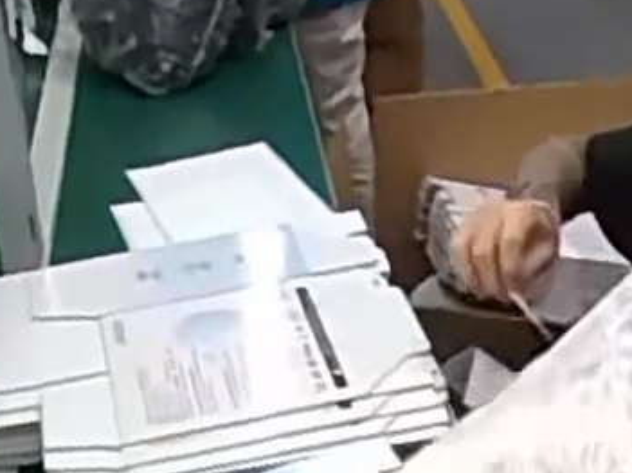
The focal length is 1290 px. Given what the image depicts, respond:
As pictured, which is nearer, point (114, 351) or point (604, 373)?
point (604, 373)

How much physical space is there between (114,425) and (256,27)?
901 millimetres

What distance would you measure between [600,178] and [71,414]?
515 mm

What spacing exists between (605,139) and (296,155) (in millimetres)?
743

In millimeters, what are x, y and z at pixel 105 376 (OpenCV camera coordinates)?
(-163, 108, 991)

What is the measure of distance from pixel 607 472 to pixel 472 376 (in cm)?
74.6

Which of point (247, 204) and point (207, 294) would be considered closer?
point (207, 294)

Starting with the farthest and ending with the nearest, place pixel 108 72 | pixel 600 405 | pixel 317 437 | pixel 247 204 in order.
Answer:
1. pixel 108 72
2. pixel 247 204
3. pixel 317 437
4. pixel 600 405

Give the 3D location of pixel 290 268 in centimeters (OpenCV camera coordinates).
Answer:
(-2.2, 2.7, 109.6)

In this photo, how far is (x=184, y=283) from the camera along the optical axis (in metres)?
1.096

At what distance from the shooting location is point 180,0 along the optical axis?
162.6 cm

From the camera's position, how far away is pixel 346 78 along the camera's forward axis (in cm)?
229.1

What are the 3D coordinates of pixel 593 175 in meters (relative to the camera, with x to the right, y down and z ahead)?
(0.246, -0.055, 1.158)

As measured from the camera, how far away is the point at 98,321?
1052 millimetres

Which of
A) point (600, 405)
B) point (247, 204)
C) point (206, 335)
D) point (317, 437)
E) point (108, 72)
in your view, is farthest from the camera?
point (108, 72)

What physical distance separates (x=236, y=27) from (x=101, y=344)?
0.765 meters

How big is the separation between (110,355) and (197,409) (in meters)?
0.099

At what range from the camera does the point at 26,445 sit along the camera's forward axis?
3.216 feet

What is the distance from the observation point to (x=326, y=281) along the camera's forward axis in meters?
1.084

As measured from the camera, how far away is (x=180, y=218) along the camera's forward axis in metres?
1.352

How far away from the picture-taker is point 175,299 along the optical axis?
1074 mm

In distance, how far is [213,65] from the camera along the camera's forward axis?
171.4 cm

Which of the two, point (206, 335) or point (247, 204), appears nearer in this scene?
point (206, 335)
